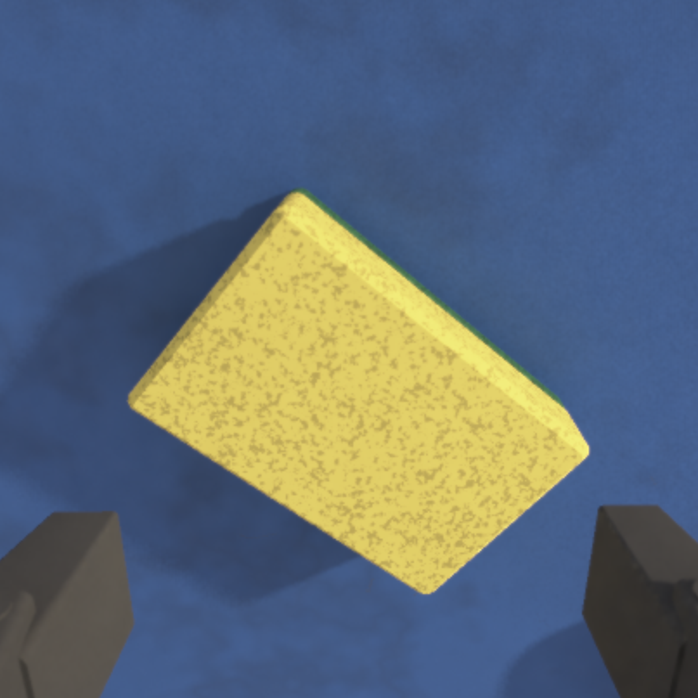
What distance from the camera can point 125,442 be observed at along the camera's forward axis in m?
0.158

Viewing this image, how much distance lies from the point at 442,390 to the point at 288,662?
121 millimetres

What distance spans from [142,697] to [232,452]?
0.121 meters

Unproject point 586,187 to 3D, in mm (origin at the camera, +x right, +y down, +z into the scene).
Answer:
(54, -37, 124)

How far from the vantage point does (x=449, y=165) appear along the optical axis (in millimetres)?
124

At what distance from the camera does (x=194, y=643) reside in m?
0.188

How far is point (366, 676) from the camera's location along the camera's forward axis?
0.630ft

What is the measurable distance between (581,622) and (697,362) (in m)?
0.092

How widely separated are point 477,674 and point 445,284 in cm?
13.4

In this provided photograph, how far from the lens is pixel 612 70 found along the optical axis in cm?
11.4

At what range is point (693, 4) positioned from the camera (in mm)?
108

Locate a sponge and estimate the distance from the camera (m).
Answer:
(359, 399), 0.122 m

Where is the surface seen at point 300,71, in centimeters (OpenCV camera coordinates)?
(-1.0, -5.8, 11.8)

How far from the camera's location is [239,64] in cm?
11.8

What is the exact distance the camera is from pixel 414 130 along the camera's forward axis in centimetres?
12.1
